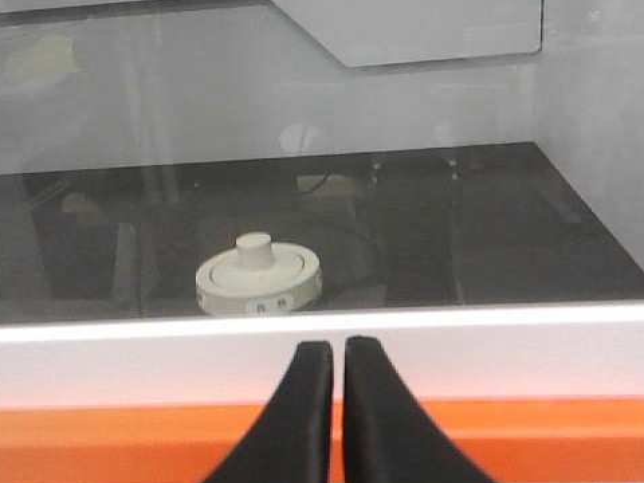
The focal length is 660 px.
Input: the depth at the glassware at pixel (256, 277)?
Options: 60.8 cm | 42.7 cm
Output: 42.7 cm
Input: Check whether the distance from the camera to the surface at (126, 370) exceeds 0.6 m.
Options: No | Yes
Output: No
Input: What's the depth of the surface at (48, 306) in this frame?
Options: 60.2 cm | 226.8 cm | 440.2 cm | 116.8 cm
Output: 60.2 cm
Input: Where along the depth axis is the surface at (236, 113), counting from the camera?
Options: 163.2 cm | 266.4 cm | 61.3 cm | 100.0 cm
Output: 100.0 cm
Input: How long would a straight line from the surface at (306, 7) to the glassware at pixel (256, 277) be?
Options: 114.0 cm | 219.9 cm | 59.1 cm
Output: 59.1 cm
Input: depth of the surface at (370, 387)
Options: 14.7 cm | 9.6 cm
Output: 9.6 cm
